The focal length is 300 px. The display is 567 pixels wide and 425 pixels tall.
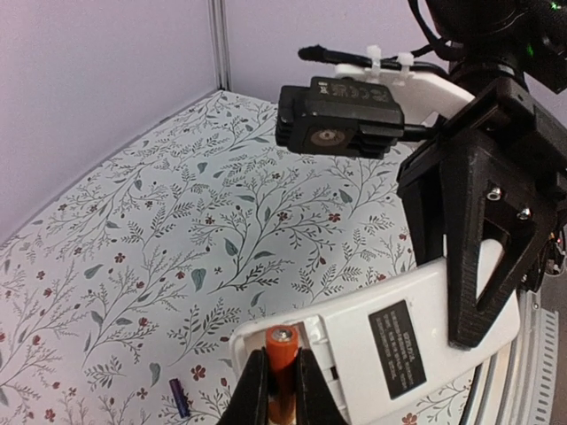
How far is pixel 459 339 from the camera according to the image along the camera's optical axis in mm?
98

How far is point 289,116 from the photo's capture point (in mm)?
122

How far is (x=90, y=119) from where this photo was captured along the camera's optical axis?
506 millimetres

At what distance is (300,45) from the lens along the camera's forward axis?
2.043ft

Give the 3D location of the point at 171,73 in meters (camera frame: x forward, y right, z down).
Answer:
(0.641, -0.260, -0.322)

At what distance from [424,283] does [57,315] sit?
0.424 metres

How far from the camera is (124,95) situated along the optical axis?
0.556 metres

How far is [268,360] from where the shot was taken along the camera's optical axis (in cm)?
8.6

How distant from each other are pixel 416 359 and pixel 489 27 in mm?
171

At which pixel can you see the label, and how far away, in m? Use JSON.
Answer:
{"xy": [403, 350], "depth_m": 0.099}

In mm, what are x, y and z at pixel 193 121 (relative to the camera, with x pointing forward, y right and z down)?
(634, -193, -192)

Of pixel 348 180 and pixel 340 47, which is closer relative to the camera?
pixel 348 180

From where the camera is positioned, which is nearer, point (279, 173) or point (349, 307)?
point (349, 307)

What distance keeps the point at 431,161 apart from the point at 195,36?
716mm

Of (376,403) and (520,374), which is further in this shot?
(520,374)

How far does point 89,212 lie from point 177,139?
235 mm

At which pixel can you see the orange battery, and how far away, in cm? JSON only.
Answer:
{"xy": [282, 363], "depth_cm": 8.4}

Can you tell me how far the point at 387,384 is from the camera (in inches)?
3.76

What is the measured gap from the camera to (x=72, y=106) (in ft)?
1.504
